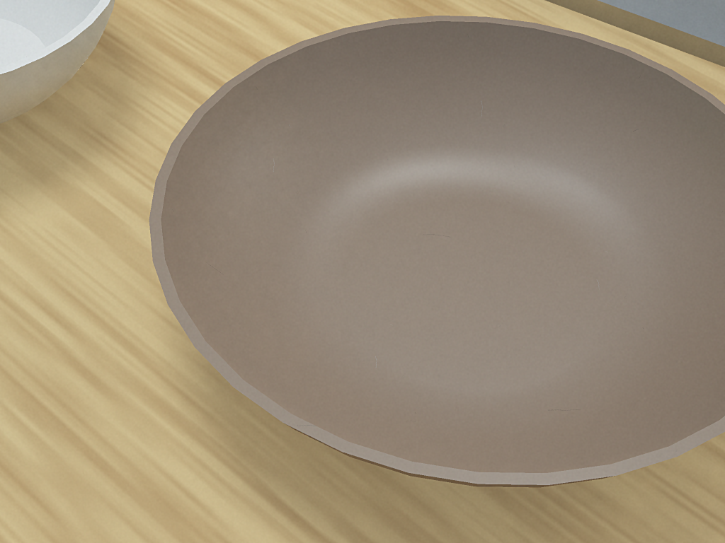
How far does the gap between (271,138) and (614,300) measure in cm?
10.9

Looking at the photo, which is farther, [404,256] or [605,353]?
[404,256]

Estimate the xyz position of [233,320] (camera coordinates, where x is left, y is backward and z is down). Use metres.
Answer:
(0.033, -0.308, 0.013)

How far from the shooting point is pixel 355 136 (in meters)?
0.367

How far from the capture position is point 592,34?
1.411ft

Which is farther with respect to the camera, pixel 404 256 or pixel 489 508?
pixel 404 256

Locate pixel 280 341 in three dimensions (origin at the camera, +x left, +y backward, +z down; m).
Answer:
(0.021, -0.314, 0.018)

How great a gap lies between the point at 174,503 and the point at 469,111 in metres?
0.155

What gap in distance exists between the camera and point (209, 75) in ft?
1.334

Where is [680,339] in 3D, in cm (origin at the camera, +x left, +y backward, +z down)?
(-8.4, -32.0, 1.8)

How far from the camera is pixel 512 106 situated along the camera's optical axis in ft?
1.226

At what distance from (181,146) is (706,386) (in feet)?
0.491

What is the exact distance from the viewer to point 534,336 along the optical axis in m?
0.326

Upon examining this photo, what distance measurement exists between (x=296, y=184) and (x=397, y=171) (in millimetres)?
33

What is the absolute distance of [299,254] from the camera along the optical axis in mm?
342

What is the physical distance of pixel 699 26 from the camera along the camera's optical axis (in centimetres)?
42.3

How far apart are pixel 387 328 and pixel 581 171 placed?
3.31 inches

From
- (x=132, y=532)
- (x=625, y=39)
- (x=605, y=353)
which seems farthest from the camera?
(x=625, y=39)

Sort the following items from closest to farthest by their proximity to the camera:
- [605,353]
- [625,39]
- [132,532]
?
[132,532], [605,353], [625,39]

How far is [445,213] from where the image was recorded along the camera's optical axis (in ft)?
1.175

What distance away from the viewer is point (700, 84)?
41.2cm

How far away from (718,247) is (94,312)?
17.2 cm
